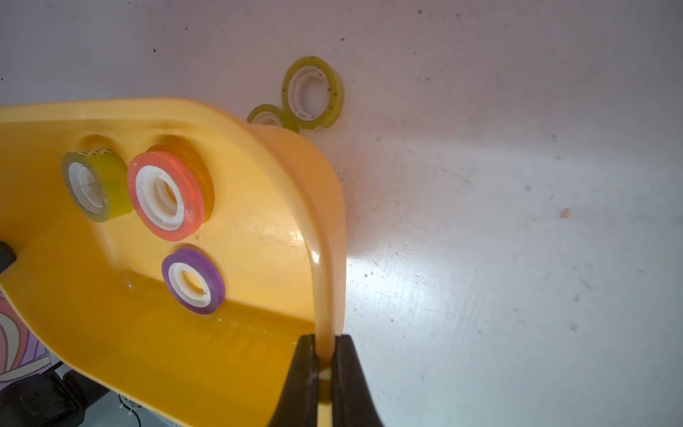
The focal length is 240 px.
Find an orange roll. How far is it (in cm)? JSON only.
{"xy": [196, 193], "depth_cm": 15.3}
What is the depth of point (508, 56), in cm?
15.1
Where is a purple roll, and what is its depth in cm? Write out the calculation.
Pixel: (214, 287)
Edge pixels: (168, 255), (219, 306)
Apparent span = sqrt((219 - 168)^2 + (306 - 255)^2) = 72 px
True span ≈ 5.4 cm
Distance = focal length * true span / apparent span = 240 * 5.4 / 72 = 18.0 cm
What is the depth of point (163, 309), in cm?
20.8
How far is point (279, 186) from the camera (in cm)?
7.2
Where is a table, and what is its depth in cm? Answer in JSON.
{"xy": [518, 221], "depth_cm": 16.8}
